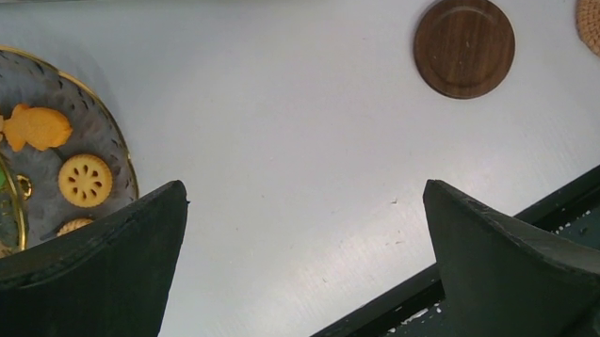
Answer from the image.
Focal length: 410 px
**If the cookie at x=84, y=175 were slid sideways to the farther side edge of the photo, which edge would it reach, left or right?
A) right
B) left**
A) right

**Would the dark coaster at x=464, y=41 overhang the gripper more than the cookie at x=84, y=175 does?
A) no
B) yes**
B) yes

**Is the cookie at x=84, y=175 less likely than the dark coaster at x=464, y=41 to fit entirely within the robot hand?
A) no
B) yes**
A) no

